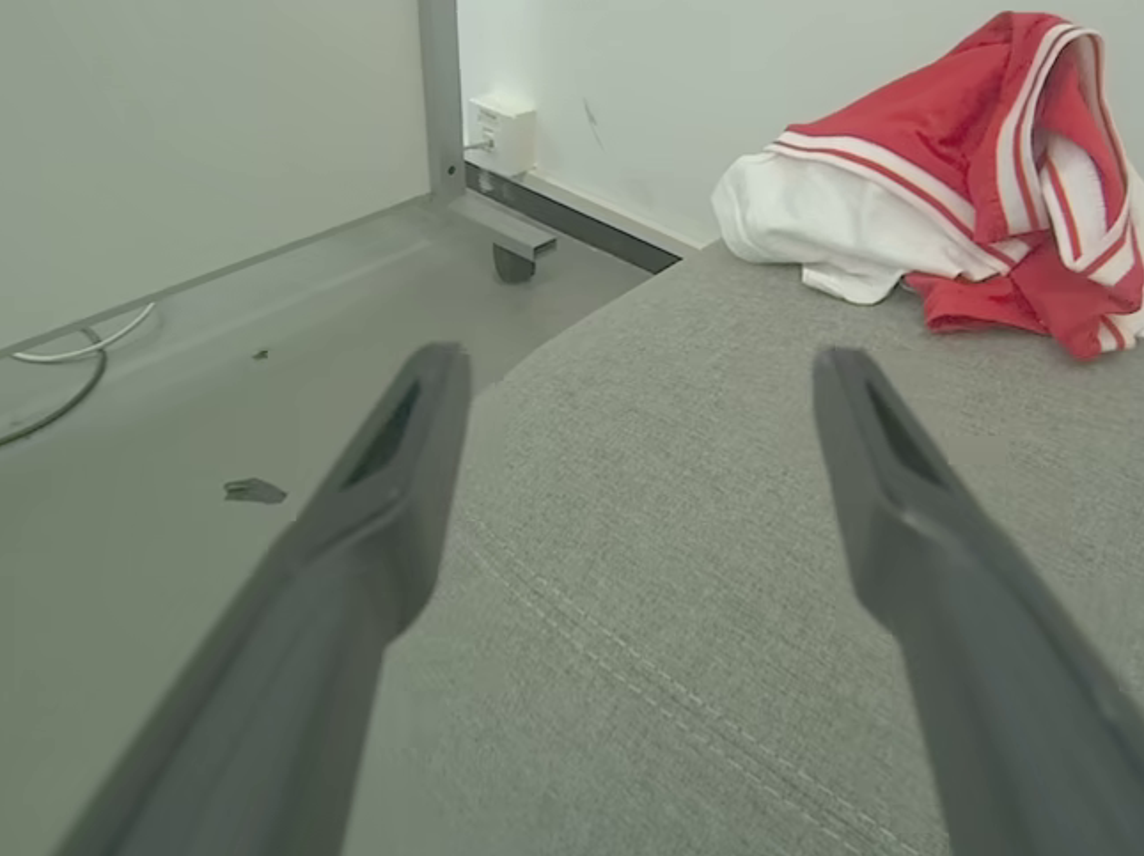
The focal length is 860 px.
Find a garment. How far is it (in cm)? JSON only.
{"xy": [958, 186], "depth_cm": 37.9}
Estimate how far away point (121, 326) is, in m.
0.894
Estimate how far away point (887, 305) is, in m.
0.389
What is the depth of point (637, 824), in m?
0.232
